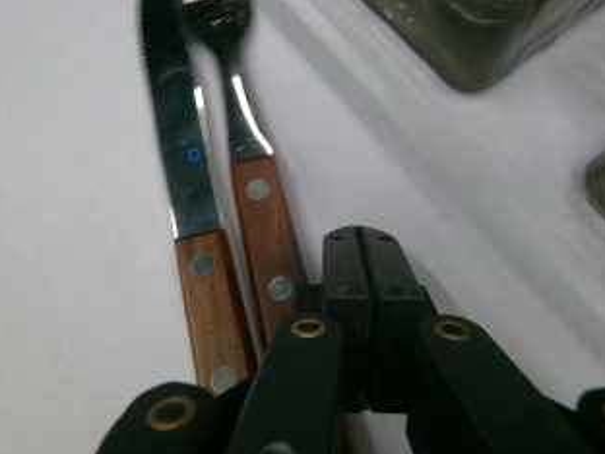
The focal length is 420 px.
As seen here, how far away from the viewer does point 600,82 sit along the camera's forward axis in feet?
0.426

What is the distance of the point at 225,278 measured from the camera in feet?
0.339

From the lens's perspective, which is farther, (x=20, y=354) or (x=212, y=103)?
(x=212, y=103)

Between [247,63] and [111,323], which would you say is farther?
[247,63]

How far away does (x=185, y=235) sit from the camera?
109 mm

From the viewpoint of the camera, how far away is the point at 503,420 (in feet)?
0.164

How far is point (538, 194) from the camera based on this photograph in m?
0.118

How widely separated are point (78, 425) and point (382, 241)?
0.084m

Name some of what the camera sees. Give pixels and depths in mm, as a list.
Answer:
- knife (179,150): 121 mm
- fork (264,216): 106 mm

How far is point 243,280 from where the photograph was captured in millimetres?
111

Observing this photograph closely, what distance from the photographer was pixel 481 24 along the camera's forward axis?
107 millimetres

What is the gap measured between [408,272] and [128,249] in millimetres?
75

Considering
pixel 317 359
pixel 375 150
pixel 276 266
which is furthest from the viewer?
pixel 375 150

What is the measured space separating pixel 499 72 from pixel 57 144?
0.132 metres

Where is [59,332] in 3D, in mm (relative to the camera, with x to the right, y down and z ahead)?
(-62, 27, 108)

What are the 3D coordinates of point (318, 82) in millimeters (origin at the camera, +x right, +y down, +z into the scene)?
(5, -44, 130)

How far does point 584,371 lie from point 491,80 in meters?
0.084

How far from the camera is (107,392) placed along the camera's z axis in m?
0.103
